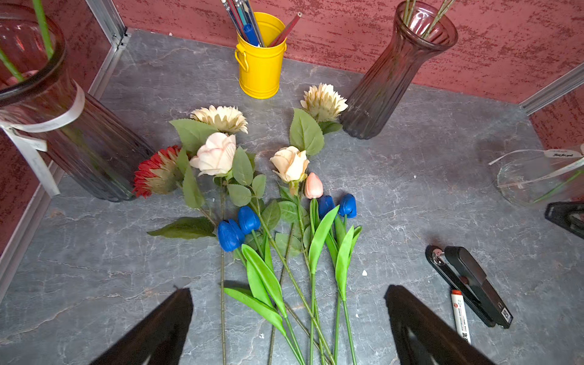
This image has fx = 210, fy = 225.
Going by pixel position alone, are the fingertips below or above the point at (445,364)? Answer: above
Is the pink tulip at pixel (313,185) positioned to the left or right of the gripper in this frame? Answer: right
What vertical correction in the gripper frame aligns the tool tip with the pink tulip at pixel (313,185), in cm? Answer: 8.6 down
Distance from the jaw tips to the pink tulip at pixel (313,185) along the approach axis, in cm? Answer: 26.4
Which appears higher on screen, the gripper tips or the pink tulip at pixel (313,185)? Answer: the pink tulip at pixel (313,185)
